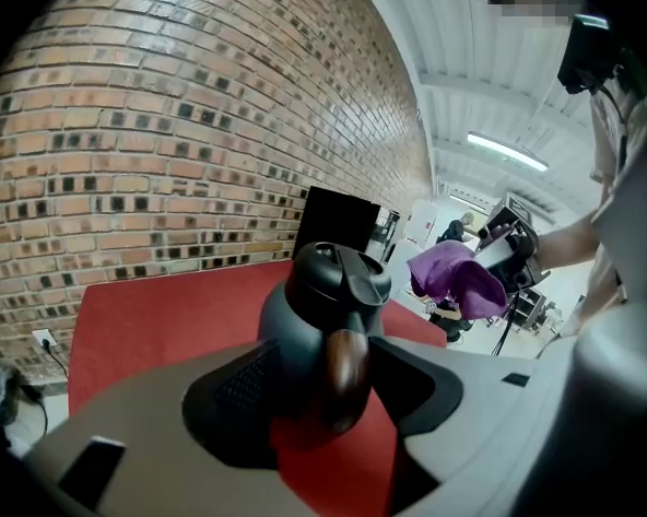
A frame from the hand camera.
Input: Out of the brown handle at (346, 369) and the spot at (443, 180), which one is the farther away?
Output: spot at (443, 180)
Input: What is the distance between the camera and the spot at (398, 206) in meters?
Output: 2.26
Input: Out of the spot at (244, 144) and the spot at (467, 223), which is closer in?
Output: spot at (244, 144)
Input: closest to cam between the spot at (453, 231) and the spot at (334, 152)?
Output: spot at (334, 152)
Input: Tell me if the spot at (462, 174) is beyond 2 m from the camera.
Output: yes
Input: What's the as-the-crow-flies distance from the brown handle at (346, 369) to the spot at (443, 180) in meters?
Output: 6.10
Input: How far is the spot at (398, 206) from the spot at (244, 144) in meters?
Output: 2.28
